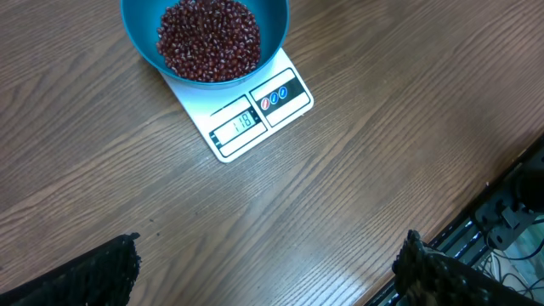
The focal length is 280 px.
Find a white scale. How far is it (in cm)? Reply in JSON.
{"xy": [239, 114], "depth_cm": 35.7}
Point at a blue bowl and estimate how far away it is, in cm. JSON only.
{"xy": [142, 12], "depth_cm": 29.7}
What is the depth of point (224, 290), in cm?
34.6
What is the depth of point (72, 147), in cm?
33.6
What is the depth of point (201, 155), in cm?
36.1
